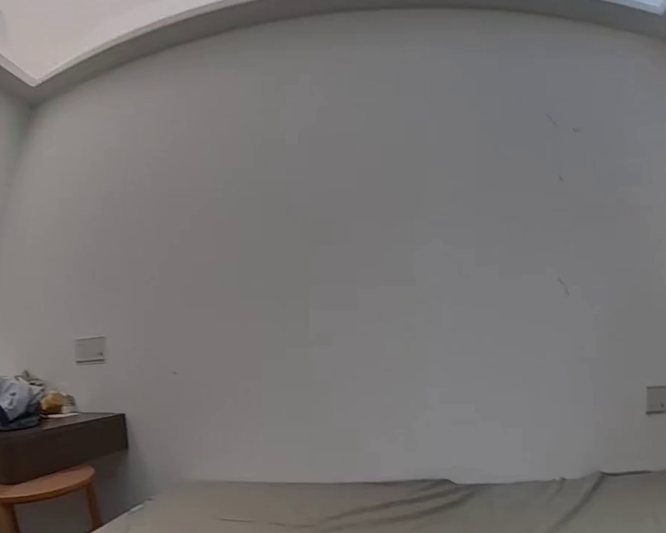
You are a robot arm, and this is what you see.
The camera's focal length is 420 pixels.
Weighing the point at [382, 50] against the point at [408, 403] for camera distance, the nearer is the point at [408, 403].
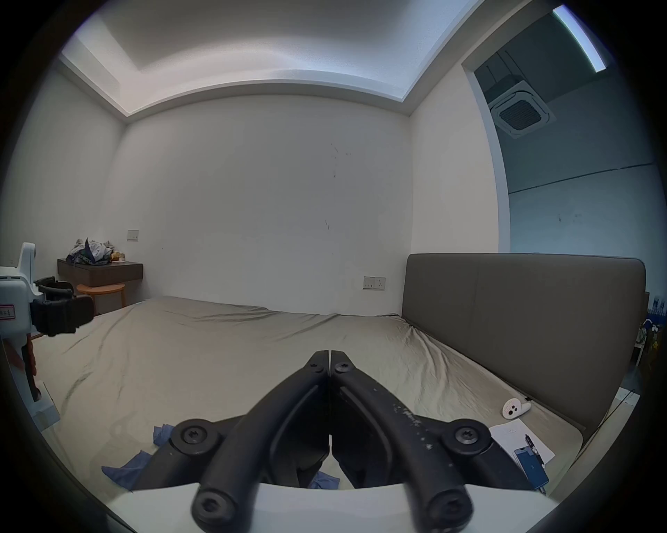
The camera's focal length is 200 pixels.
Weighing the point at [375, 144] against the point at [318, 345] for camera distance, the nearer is the point at [318, 345].
